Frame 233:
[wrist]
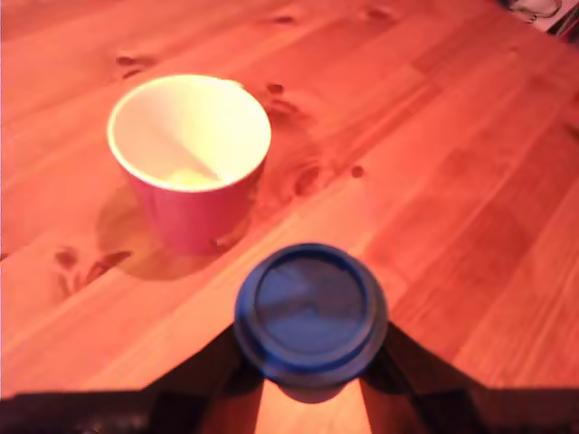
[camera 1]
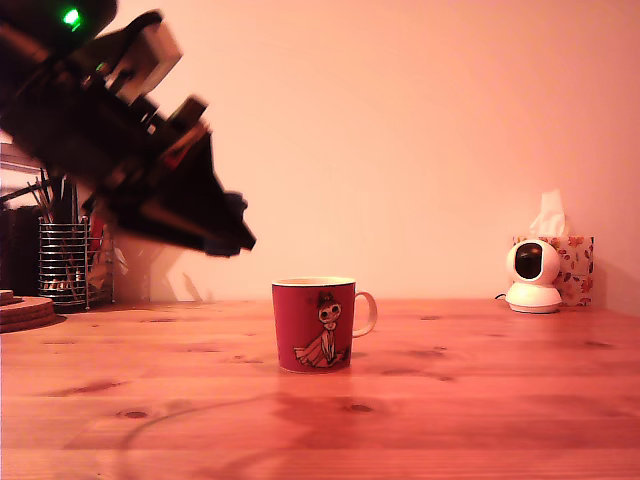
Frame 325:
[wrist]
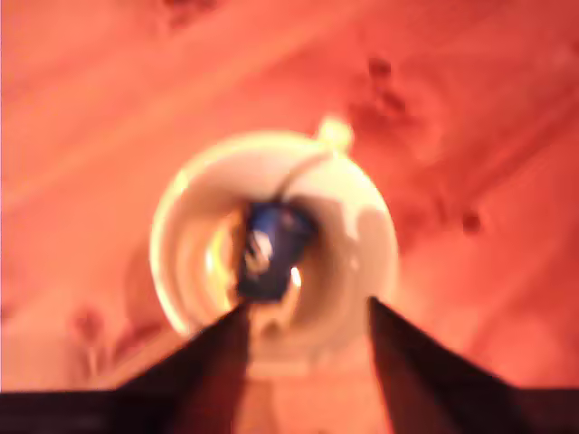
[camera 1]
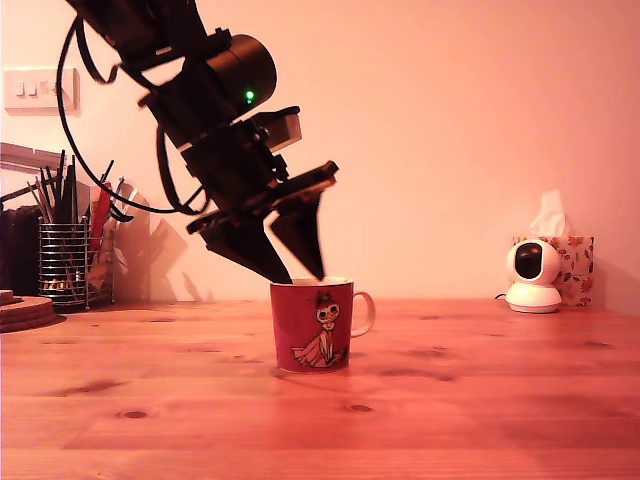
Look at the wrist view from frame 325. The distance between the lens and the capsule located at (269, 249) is 18.0 centimetres.
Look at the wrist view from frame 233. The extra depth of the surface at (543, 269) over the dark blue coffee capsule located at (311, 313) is 20.2 centimetres.
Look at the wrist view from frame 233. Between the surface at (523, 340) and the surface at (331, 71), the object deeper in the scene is the surface at (331, 71).
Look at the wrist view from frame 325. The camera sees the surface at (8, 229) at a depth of 19.5 centimetres.
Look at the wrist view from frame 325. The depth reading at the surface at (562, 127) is 26.8 centimetres.
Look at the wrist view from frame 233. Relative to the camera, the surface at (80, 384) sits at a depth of 21.3 centimetres.
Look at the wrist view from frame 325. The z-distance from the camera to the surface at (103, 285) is 19.6 centimetres.
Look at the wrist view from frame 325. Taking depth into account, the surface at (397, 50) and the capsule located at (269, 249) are 16.4 centimetres apart.
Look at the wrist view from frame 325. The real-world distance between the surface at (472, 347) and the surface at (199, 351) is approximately 18.0 centimetres.
